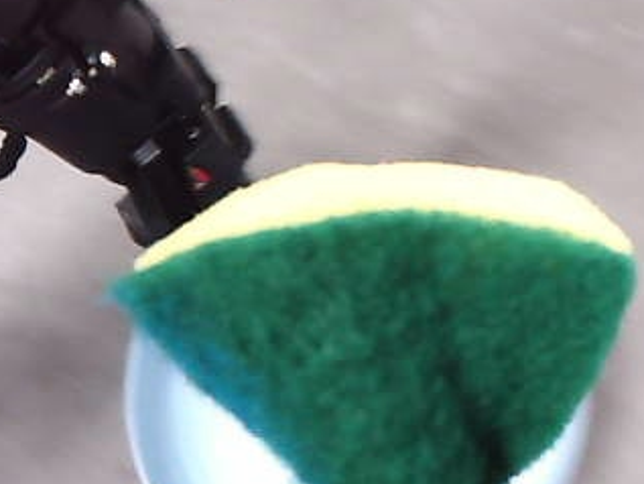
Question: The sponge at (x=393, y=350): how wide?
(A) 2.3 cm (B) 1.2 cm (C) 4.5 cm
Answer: C

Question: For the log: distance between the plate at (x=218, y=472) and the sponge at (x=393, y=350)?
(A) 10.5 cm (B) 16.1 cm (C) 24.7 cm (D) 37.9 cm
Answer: D

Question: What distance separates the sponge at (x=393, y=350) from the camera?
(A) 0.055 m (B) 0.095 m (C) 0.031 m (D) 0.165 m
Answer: B

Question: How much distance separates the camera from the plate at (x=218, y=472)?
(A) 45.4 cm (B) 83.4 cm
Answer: A

